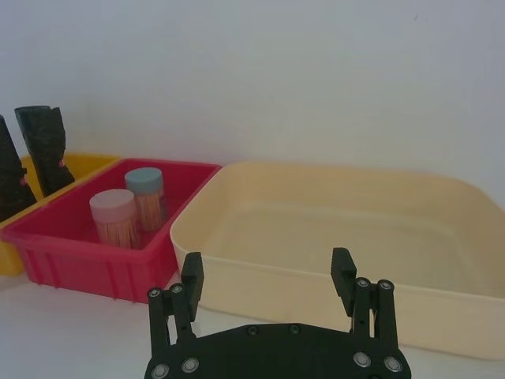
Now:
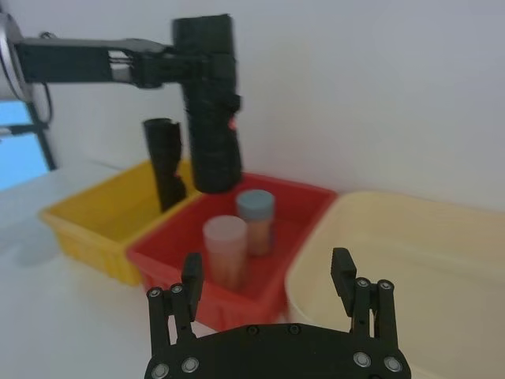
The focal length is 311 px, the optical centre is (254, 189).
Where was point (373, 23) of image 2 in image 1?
[254, 10]
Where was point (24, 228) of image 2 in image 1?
out of view
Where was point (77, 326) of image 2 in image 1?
out of view
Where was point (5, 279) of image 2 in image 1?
out of view
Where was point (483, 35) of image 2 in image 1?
[339, 21]
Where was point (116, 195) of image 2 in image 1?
out of view
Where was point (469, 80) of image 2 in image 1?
[336, 58]
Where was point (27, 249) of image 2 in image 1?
out of view
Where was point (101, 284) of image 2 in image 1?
out of view
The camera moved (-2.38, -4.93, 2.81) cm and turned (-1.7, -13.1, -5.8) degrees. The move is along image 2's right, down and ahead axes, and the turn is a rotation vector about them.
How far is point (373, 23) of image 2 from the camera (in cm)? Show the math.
Same point in image 1: (254, 10)
Lens distortion: small
Without the rotation = (254, 10) rotated by (1.7, 13.1, 5.8) degrees = (347, -4)
Disparity in y = -4 − 23 = -27 px
Pixels from centre = -4 − 189 = -193 px
Depth = (focal length × move down − pixels from centre × move ahead) ÷ disparity = (311 × (-4.93) − (-193) × 2.81) ÷ (-27) = (-1533.23 − (-542.33)) ÷ (-27) = -990.9 ÷ (-27) = 36.7 cm
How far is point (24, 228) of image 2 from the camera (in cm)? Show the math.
Same point in image 1: out of view, so can't triangulate
Estimated depth ≈ 49.3 cm
